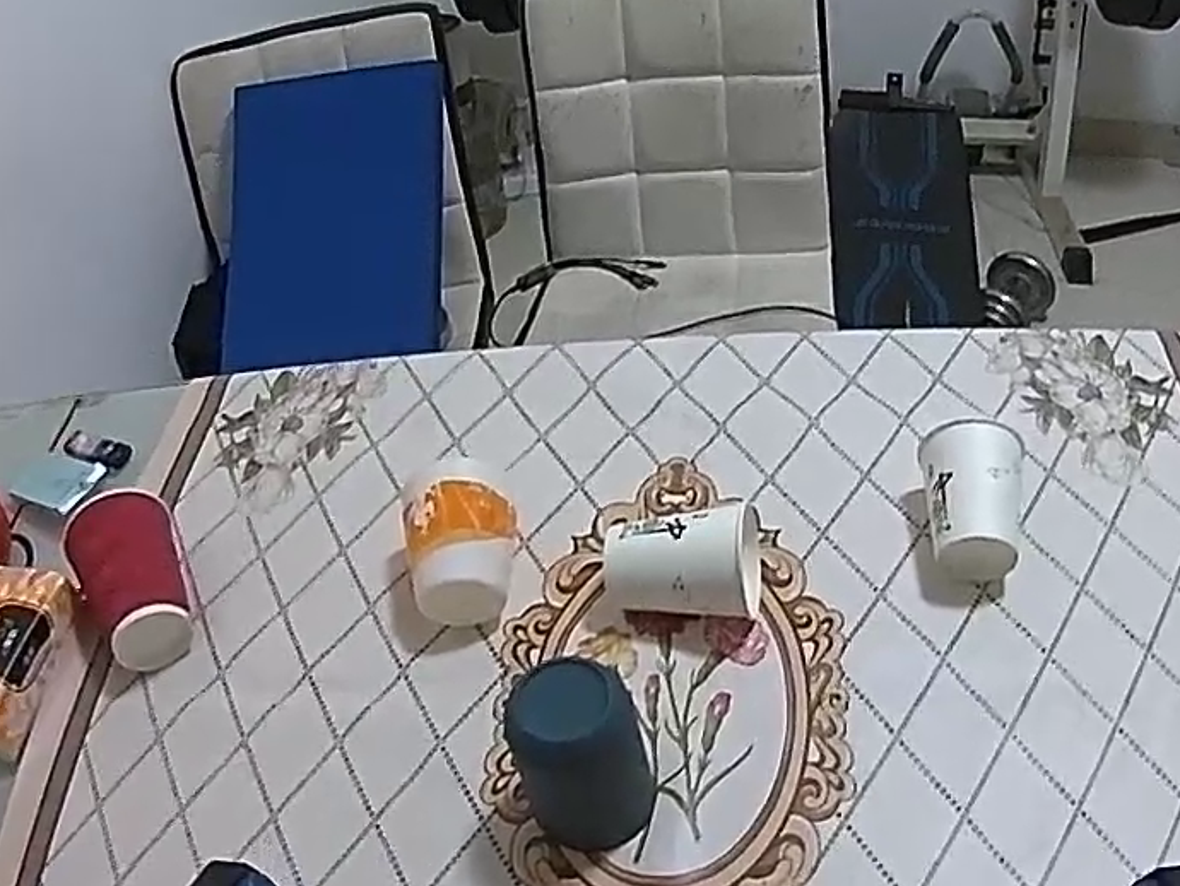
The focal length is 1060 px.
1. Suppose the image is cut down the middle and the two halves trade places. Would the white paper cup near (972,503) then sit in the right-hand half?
No.
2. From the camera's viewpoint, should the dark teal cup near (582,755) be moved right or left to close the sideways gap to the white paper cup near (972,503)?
Right.
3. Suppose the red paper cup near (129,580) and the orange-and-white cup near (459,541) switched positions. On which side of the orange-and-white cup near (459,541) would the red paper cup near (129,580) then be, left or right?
Right.
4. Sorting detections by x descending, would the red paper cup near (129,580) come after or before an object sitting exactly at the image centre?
After.
